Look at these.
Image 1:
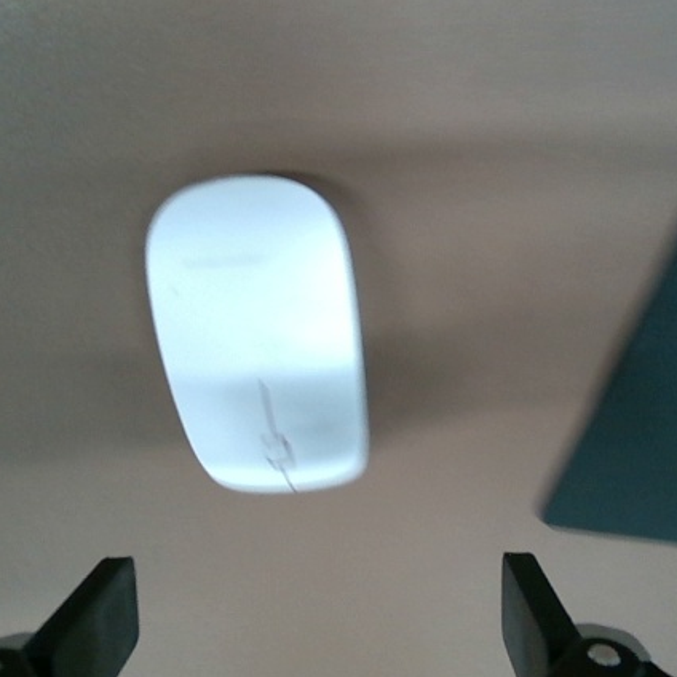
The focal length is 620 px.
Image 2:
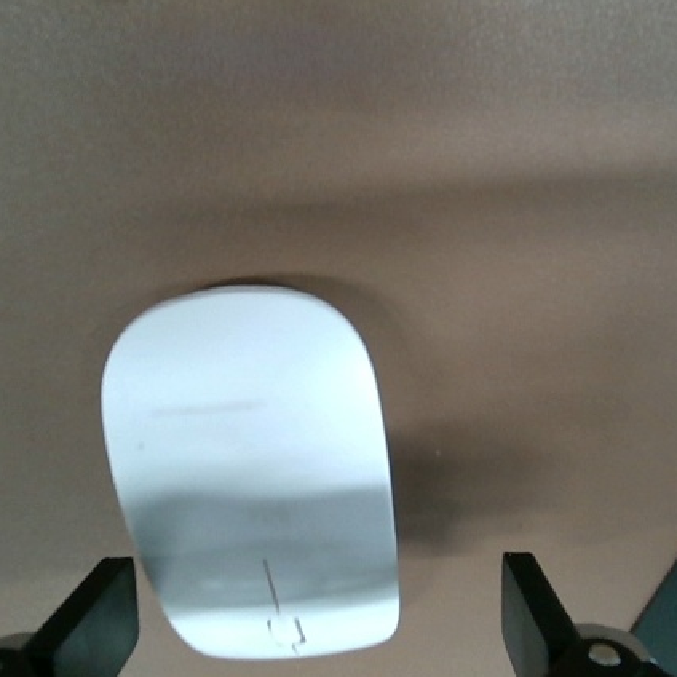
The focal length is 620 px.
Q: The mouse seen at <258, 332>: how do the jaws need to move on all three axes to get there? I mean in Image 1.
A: Left by 2.2 cm, up by 5.9 cm, forward by 3.5 cm.
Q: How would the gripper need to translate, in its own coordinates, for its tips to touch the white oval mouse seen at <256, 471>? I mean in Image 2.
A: Left by 1.3 cm, up by 3.4 cm, back by 2.4 cm.
